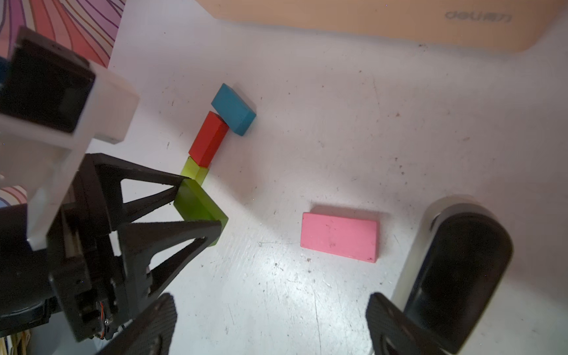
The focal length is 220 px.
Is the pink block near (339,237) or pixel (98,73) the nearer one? pixel (98,73)
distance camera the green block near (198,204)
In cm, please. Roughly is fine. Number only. 20
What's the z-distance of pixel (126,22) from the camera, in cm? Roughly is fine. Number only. 46
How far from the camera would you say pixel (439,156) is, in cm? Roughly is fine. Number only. 17
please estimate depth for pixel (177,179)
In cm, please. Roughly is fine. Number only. 21
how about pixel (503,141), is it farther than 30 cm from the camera no
